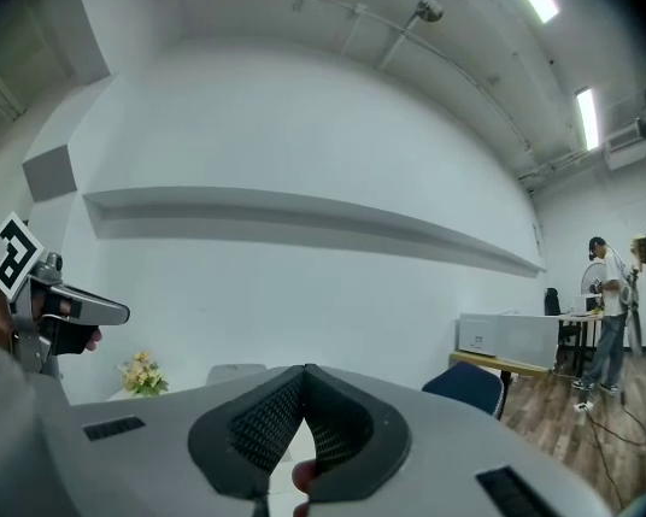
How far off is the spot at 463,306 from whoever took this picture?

43.5 in from the camera.

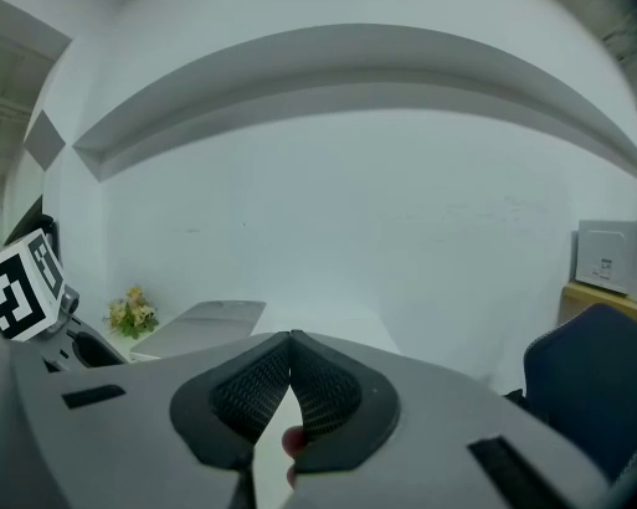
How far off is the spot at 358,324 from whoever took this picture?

18.6 in from the camera.

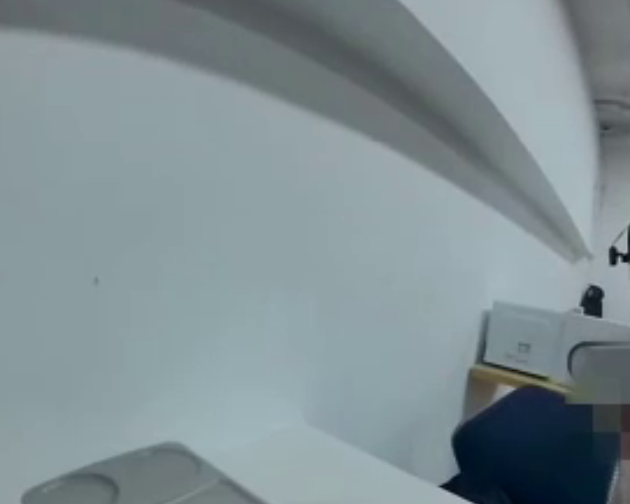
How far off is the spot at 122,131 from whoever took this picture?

15.8 in from the camera.

